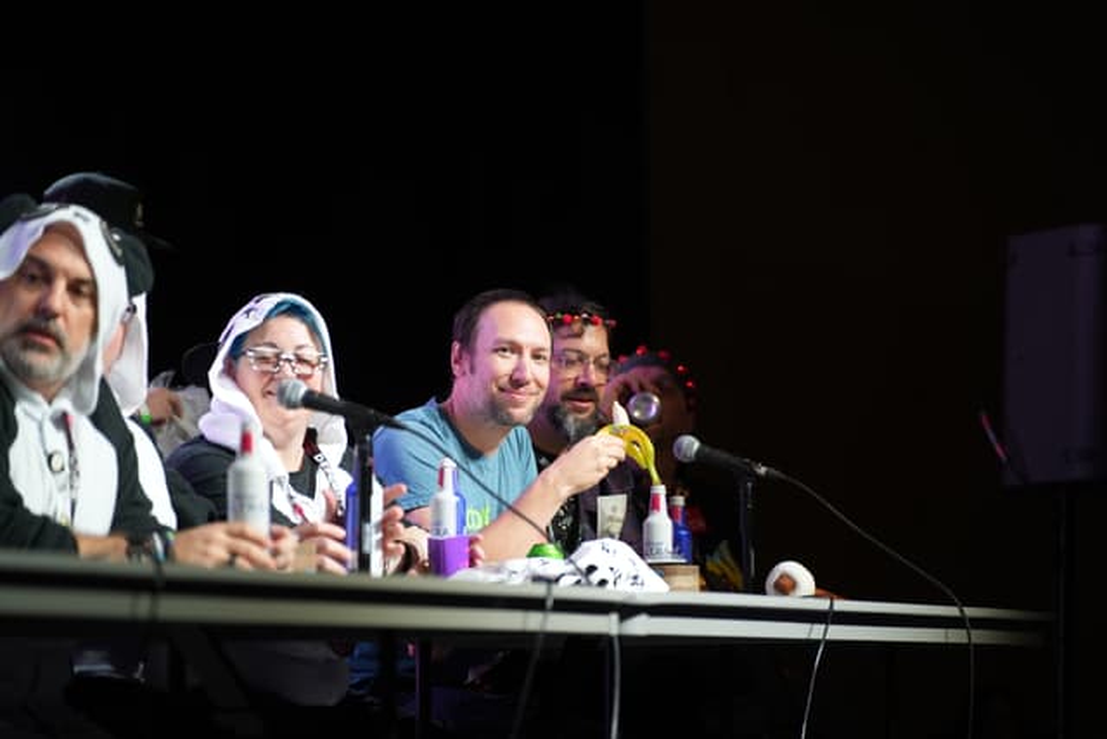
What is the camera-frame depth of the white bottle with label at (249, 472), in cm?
479.3
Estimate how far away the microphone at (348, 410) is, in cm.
502.3
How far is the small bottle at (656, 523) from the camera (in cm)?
664.1
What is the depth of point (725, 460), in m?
6.410
